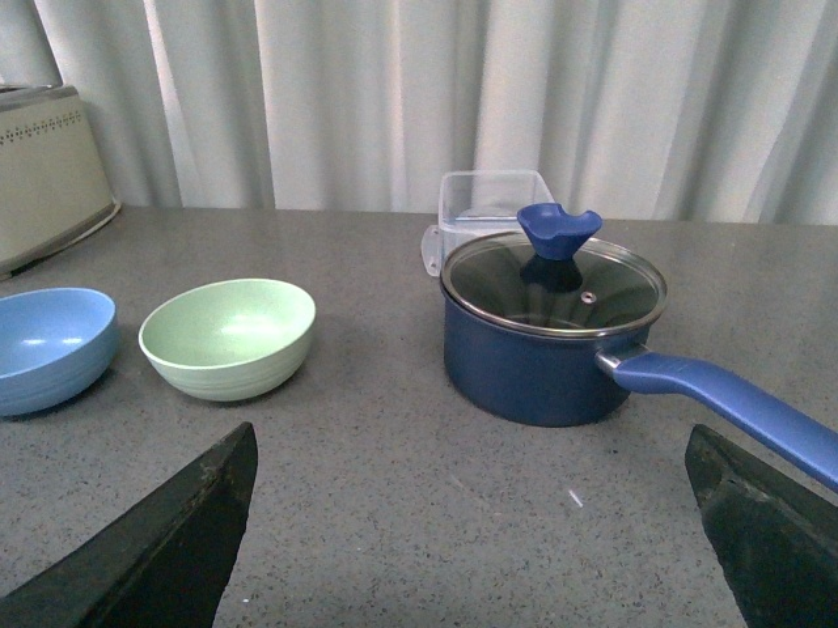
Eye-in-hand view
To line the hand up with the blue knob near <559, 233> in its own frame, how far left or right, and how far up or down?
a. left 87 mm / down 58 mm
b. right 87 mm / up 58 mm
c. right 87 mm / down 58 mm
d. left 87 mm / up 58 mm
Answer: c
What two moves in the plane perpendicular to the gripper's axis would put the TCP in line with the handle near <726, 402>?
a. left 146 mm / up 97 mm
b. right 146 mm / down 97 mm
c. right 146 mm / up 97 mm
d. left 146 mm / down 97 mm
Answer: b
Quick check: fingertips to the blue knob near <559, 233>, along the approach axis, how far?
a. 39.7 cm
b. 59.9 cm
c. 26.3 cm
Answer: c
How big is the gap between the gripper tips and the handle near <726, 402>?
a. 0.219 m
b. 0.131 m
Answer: a
